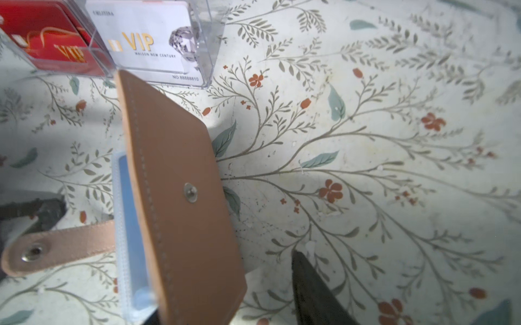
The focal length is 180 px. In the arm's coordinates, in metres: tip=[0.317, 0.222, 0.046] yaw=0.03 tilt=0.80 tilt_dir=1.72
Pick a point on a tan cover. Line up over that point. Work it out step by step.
Tan cover: at (194, 263)
Going straight down, the gripper lands at: (255, 252)
Offset right in the image ≈ -0.019 m
Offset up in the image ≈ 0.004 m
Image right, in the arm's axes = (cos(yaw), sin(yaw)) = (cos(0.03), sin(0.03)) = (1.000, 0.030)
Image up, in the arm's axes = (-sin(yaw), cos(yaw)) = (-0.030, 1.000)
Move = offset right · image right + offset up · image up = -0.019 · (1.000, 0.030) + 0.004 · (-0.030, 1.000) = (-0.019, 0.003) m
Target = tip + move = (0.317, 0.222) + (-0.019, 0.003) = (0.298, 0.225) m
Length of the move = √((-0.019)² + 0.003²) = 0.019 m
Lined up before moving (within 0.02 m)? 0.019 < 0.02, so yes
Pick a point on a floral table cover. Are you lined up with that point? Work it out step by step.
Floral table cover: at (359, 111)
Going straight down, the gripper lands at: (255, 252)
Offset right in the image ≈ 0.085 m
Offset up in the image ≈ 0.096 m
Image right, in the arm's axes = (cos(yaw), sin(yaw)) = (cos(0.03), sin(0.03)) = (1.000, 0.030)
Image up, in the arm's axes = (-sin(yaw), cos(yaw)) = (-0.030, 1.000)
Move = offset right · image right + offset up · image up = 0.085 · (1.000, 0.030) + 0.096 · (-0.030, 1.000) = (0.082, 0.099) m
Target = tip + move = (0.317, 0.222) + (0.082, 0.099) = (0.399, 0.321) m
Length of the move = √(0.082² + 0.099²) = 0.129 m
Lined up (within 0.02 m)? 0.129 ≥ 0.02, so no
